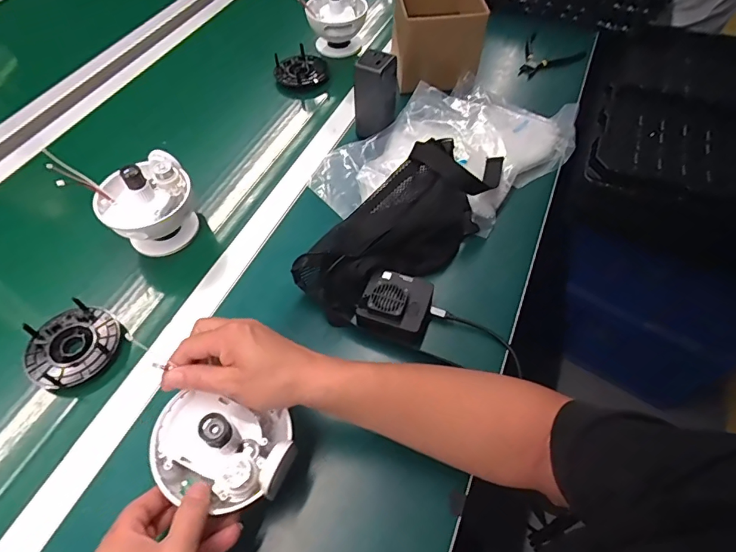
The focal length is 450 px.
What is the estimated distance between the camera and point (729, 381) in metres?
1.086

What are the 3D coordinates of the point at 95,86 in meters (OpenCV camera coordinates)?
(-0.502, -0.351, 0.830)

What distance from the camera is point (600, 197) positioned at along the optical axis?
70.1 centimetres

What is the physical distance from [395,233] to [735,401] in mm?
1134

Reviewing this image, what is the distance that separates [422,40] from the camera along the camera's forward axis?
67.7 cm

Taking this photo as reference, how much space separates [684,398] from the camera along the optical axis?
112.5 cm

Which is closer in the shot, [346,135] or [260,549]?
[260,549]

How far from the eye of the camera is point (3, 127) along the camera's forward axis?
783 millimetres

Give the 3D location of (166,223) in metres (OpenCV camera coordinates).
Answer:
(-0.252, -0.066, 0.562)

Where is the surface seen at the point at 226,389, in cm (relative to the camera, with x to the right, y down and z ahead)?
(-11.6, 9.3, 36.8)

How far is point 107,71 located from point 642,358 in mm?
1314

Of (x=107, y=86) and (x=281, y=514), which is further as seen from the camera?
(x=107, y=86)

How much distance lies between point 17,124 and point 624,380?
142.9 centimetres

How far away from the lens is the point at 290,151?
69.6 centimetres

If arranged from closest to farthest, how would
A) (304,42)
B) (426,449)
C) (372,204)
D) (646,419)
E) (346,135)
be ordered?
(646,419)
(426,449)
(372,204)
(346,135)
(304,42)

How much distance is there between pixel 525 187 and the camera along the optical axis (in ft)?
2.080

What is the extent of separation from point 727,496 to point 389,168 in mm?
504

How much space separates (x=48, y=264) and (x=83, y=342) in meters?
0.385

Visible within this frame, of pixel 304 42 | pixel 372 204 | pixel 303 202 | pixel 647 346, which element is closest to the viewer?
pixel 372 204

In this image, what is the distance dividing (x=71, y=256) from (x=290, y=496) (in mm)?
656

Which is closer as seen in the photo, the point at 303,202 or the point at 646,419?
the point at 646,419

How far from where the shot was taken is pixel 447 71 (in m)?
0.713

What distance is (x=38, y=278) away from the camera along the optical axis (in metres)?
0.795
